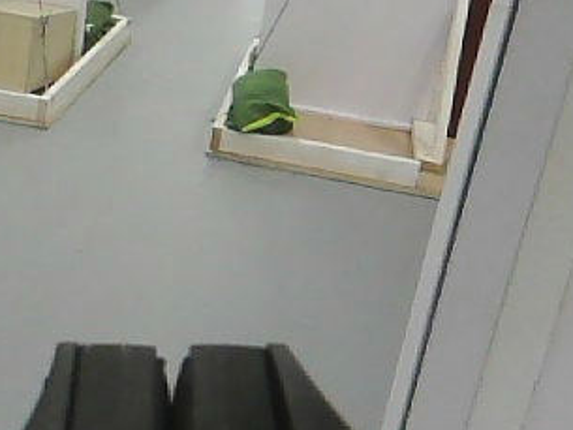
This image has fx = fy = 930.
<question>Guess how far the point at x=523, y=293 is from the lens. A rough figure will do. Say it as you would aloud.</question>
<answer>nineteen inches</answer>
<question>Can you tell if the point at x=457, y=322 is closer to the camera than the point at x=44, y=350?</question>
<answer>yes</answer>
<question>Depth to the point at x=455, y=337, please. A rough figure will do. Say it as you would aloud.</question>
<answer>twenty inches</answer>
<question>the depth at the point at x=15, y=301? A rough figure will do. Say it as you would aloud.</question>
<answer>seventy-one inches</answer>
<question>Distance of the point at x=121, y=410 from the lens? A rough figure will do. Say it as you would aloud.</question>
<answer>four inches</answer>
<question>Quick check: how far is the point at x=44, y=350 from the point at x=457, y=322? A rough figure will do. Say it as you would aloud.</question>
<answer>fifty-three inches</answer>
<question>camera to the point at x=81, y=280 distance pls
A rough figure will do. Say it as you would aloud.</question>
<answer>seventy-five inches</answer>
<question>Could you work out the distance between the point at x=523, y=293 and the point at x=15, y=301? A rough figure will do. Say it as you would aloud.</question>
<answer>fifty-eight inches</answer>
